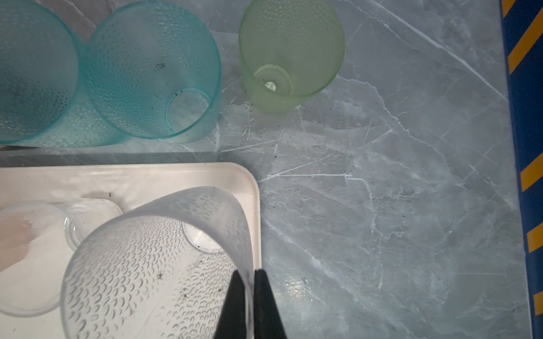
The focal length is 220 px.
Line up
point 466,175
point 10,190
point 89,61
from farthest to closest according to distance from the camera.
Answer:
point 466,175 → point 10,190 → point 89,61

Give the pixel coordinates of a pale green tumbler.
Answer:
(290, 46)

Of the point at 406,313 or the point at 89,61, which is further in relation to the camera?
the point at 406,313

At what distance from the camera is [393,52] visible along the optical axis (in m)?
0.276

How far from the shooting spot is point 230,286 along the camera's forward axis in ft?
0.281

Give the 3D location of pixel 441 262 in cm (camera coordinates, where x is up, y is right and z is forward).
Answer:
(-10.3, 20.1, 28.8)

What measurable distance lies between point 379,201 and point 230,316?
0.246m

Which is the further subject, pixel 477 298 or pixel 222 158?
pixel 477 298

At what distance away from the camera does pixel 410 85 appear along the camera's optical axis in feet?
0.919

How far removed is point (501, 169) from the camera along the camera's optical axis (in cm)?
30.2

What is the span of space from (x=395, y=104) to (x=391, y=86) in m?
0.021

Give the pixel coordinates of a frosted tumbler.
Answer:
(137, 271)

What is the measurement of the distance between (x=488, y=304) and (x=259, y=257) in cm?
28.7

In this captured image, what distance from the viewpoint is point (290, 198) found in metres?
0.255

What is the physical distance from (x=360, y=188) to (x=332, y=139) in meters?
0.063

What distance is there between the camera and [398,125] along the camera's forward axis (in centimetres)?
27.8

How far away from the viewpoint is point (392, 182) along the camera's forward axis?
0.277m

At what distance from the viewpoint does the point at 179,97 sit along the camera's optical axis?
23.1 centimetres

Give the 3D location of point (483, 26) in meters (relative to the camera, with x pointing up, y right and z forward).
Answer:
(0.174, 0.271, 0.297)
